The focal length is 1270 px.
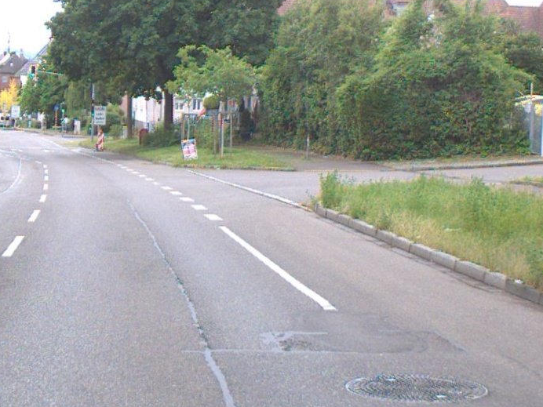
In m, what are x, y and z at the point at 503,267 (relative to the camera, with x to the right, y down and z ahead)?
(2.47, 0.65, 13.92)

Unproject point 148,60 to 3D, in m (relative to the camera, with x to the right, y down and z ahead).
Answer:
(-6.65, -7.38, 68.22)

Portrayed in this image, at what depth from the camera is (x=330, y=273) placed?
14.4 metres

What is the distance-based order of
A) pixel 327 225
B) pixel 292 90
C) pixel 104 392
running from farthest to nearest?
pixel 292 90 → pixel 327 225 → pixel 104 392

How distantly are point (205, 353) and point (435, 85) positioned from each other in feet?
136

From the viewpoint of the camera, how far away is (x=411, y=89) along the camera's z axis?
48.4 metres

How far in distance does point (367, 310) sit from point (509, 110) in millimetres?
38947

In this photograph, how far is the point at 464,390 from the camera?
786 cm

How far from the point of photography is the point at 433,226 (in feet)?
59.3

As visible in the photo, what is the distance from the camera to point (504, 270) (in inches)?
543

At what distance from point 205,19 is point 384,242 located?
56.1 metres

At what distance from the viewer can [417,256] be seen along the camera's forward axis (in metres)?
16.3

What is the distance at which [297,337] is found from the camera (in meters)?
9.91

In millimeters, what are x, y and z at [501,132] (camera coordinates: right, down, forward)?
(8535, -2534, 48198)

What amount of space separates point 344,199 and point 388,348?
14.5 m

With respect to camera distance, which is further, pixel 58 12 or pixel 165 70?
pixel 165 70

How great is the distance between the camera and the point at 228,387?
781 centimetres

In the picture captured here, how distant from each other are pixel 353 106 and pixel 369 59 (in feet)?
10.2

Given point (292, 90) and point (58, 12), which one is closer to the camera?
point (292, 90)

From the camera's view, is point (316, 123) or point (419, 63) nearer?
point (419, 63)

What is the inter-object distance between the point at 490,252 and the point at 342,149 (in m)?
39.4

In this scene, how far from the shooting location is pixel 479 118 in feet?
158

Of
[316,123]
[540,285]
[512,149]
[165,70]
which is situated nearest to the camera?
[540,285]
